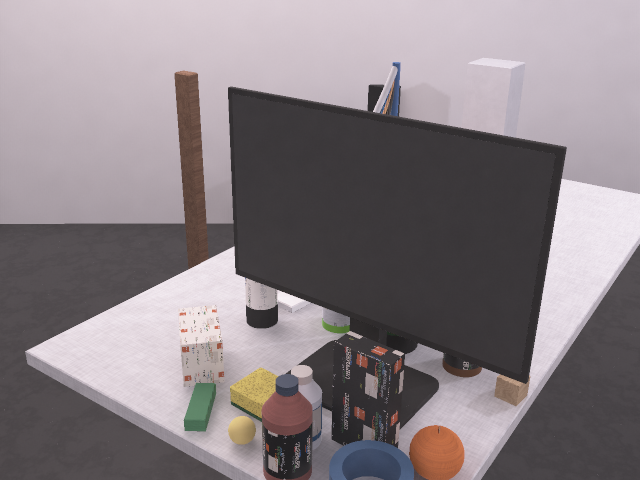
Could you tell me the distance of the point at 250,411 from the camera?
3.433 feet

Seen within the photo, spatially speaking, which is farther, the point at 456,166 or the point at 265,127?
the point at 265,127

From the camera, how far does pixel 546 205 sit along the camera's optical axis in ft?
2.722

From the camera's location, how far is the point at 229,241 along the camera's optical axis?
3463mm

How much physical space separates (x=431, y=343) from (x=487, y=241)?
7.61 inches

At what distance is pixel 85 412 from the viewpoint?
2222 mm

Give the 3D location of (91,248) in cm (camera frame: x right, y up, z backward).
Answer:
(-111.9, -4.2, -336.6)

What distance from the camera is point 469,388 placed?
112.2 cm

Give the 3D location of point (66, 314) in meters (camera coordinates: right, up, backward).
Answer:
(-1.028, -0.302, -2.786)

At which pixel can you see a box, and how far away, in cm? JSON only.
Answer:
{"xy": [201, 345], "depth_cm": 109.1}

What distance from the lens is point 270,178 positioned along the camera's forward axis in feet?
3.576

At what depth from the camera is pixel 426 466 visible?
90.1cm

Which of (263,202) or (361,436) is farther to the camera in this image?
(263,202)

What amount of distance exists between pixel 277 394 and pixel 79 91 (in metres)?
2.875

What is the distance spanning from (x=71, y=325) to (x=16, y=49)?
1444 mm

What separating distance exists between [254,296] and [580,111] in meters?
2.776

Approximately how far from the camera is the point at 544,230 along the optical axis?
2.763 ft

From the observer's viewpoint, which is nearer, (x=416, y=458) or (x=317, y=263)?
(x=416, y=458)
